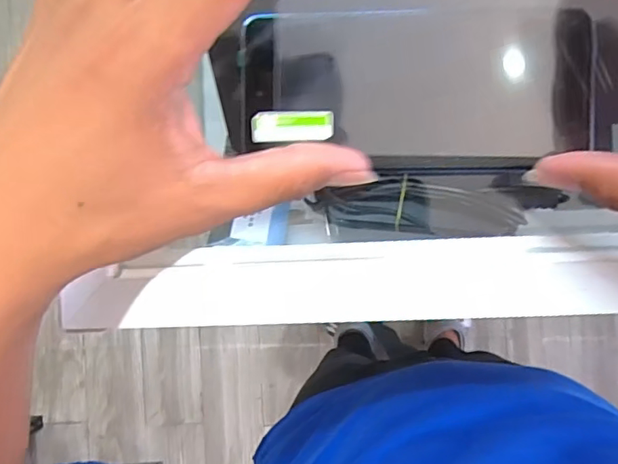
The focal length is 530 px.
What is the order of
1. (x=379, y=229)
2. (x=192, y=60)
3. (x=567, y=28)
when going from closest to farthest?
(x=192, y=60) < (x=567, y=28) < (x=379, y=229)

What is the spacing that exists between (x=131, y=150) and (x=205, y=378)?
1250 mm

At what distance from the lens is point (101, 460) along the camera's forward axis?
1.337m

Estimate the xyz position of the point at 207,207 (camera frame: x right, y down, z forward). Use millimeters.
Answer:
(-36, -9, 185)

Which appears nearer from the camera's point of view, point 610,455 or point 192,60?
point 192,60

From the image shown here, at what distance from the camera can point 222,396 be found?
1332mm

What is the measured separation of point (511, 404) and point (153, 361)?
1195mm

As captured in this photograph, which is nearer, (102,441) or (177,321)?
(177,321)

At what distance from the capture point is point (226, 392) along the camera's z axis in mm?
1331

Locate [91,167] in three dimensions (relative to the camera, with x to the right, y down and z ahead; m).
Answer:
(-0.069, -0.020, 0.166)

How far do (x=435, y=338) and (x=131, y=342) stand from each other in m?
0.755

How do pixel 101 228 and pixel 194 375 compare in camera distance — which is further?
pixel 194 375

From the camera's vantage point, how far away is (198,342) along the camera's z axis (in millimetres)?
1329

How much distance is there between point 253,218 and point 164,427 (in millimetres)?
1033

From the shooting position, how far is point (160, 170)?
17.2 cm

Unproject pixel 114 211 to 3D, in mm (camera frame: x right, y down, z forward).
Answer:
(-64, -7, 173)

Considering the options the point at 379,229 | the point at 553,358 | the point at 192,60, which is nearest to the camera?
the point at 192,60

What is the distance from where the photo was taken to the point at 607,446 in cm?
25.8

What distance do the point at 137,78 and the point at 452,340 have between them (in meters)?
1.148

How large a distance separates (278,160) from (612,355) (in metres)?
1.305

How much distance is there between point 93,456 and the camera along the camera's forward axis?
1.341m

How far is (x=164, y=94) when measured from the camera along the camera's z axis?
0.164 metres

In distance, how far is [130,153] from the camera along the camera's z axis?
0.166m
